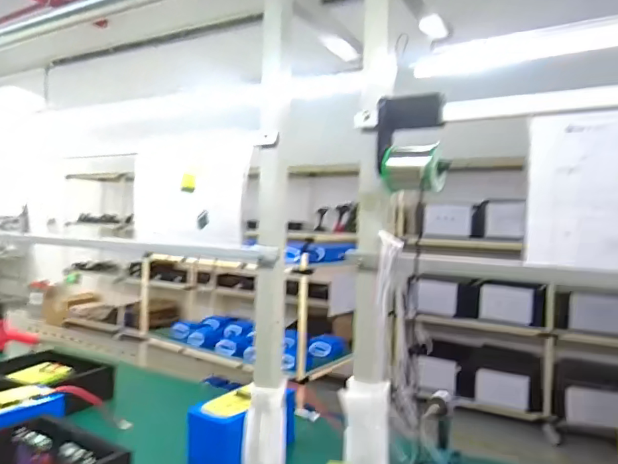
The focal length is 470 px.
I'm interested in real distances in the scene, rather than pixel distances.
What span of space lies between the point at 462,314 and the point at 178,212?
2.254 m

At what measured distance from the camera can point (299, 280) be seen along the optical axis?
79.26 inches

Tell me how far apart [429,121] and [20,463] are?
45.27 inches

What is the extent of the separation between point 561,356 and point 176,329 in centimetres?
208.1

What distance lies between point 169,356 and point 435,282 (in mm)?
1543

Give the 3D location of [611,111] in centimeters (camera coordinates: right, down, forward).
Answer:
(35.9, -14.4, 55.5)

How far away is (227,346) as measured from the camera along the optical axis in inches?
88.25

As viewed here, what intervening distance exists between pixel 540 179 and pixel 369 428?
0.430 metres

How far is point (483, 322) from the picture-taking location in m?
2.736

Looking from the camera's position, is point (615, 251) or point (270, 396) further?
point (270, 396)

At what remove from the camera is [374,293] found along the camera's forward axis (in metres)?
0.701

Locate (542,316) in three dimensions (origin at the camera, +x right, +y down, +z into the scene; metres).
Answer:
(1.265, 0.458, 2.531)

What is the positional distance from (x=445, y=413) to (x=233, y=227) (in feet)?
2.102

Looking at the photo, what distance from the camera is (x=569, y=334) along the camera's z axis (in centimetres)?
238.4

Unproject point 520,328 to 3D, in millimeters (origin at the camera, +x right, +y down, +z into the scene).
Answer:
(1173, 534, 2589)

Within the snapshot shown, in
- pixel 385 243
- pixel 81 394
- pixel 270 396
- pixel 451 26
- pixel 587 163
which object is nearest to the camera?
pixel 587 163

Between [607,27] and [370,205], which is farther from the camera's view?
[607,27]

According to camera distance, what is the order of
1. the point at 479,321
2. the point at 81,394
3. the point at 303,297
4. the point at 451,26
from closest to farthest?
1. the point at 451,26
2. the point at 81,394
3. the point at 303,297
4. the point at 479,321

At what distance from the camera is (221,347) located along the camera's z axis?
223.5cm

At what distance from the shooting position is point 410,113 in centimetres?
68.4

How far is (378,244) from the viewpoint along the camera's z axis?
711mm

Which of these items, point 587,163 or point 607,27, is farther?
point 607,27

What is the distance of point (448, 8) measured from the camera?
1.036m
